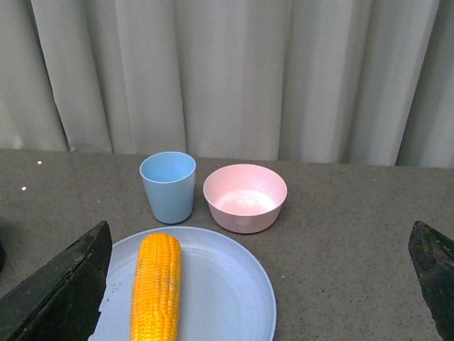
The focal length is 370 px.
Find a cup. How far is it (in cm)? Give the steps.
Position in the image: (167, 186)
Opposite edges: (144, 187), (194, 187)
Size in pixels = 194 - 144 = 50 px
True size ≈ 6.7 cm
Distance = focal length × true size / size in pixels = 370 × 6.7 / 50 = 49.6 cm
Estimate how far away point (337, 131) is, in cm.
64.2
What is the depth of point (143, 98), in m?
0.616
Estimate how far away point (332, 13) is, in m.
0.535
